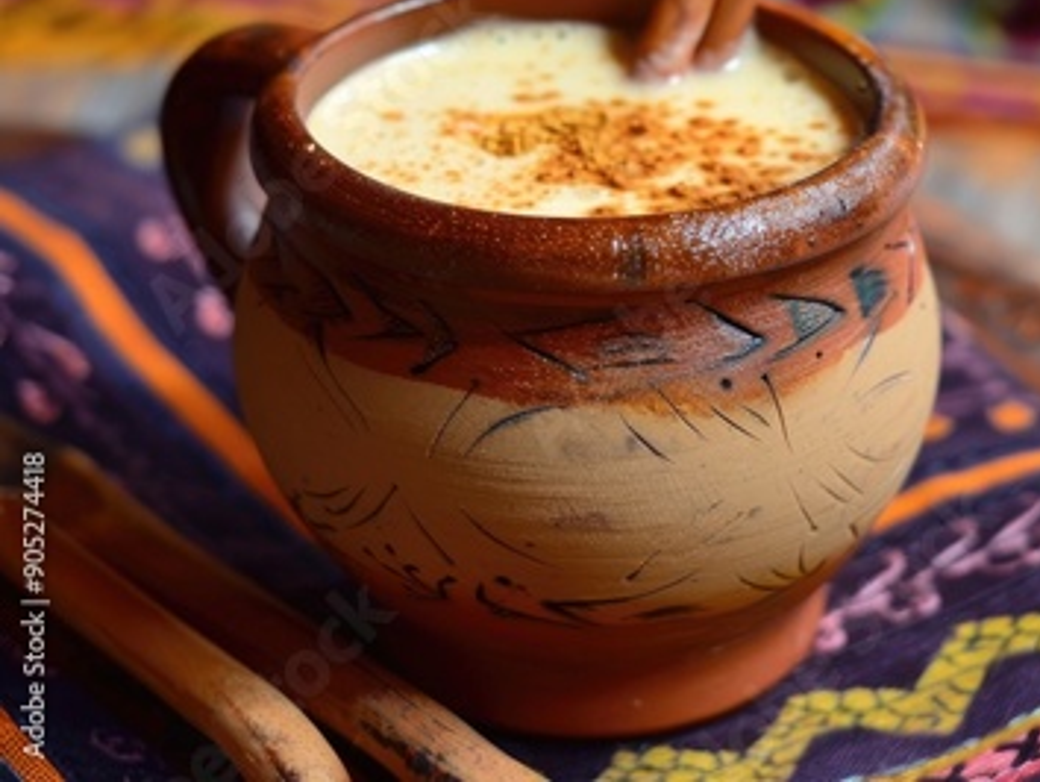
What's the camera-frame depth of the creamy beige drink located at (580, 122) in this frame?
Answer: approximately 48.6 centimeters
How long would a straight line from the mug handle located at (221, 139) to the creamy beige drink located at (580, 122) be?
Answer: approximately 6.5 centimeters
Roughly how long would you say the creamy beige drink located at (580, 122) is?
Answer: approximately 8.6 centimeters
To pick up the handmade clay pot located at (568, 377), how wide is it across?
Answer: approximately 11.6 centimeters
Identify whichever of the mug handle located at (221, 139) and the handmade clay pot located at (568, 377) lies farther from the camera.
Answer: the mug handle
